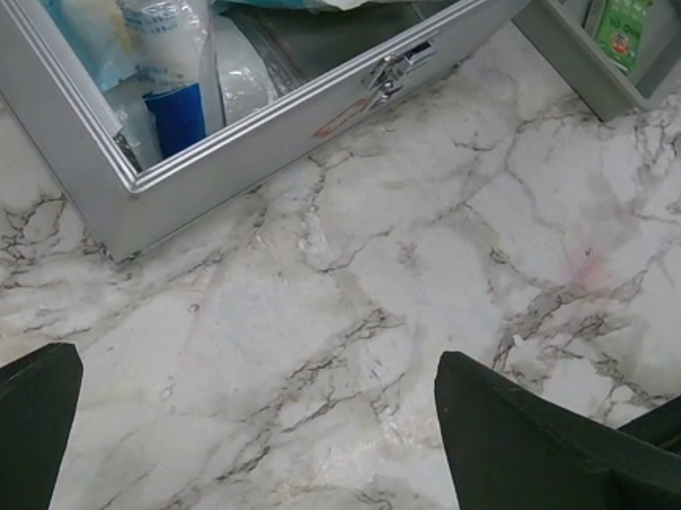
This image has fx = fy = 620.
[INFO] the marble depth along approach from fingertips: 0.055 meters
